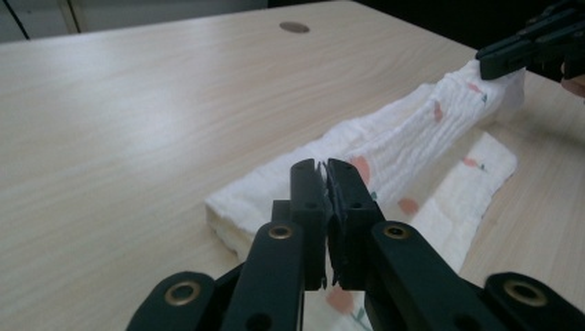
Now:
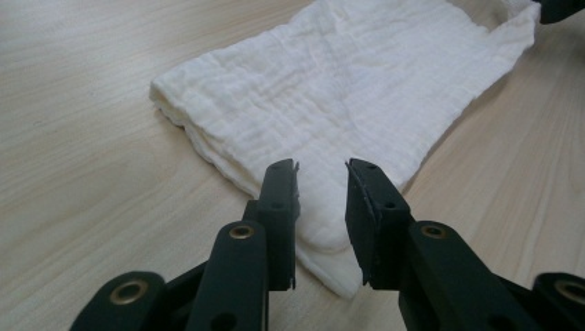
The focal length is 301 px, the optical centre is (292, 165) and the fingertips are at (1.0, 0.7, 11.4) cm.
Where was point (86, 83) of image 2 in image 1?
[150, 205]
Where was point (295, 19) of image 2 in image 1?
[326, 136]
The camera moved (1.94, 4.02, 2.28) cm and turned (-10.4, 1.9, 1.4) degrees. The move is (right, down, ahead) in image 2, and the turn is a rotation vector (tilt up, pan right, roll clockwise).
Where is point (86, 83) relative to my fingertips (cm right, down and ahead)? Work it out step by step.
Same point in image 1: (150, 205)
Lens distortion: small
With the camera's turn undone = (150, 205) rotated by (10.4, -1.9, -1.4) degrees = (139, 154)
Disparity in y = 154 - 83 = 71 px
Pixels from centre = 154 - 165 = -11 px
Depth = (focal length · move down - pixels from centre · move ahead) / disparity = (301 · 4.02 - (-11) · 2.28) / 71 = (1210.02 - (-25.08)) / 71 = 1235.1 / 71 = 17.4 cm
Right of the camera ≈ -12.1 cm
Down from the camera ≈ -4.9 cm
Offset = (right, down, depth) - fingertips = (-12.1, -4.9, 17.4) - (1.0, 0.7, 11.4) = (-13.1, -5.6, 6.0) cm
Between the fingers? no
